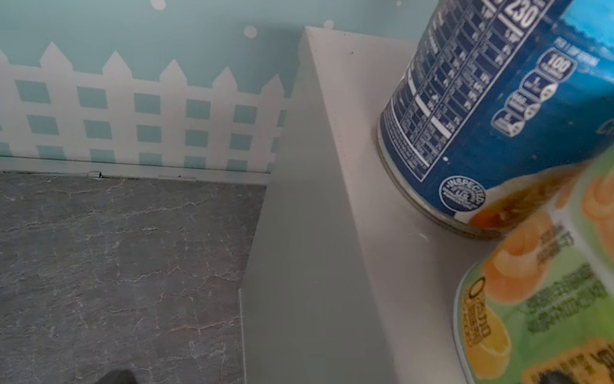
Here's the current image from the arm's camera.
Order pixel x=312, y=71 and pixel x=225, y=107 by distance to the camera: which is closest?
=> pixel x=312, y=71
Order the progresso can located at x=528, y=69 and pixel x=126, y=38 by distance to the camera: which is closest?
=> the progresso can located at x=528, y=69
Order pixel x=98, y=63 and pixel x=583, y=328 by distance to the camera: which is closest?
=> pixel x=583, y=328
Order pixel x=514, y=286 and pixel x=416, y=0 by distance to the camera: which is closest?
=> pixel x=514, y=286
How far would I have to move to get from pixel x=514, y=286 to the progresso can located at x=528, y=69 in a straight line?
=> 6 cm
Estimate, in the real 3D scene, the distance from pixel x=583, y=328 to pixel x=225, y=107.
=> 49 cm
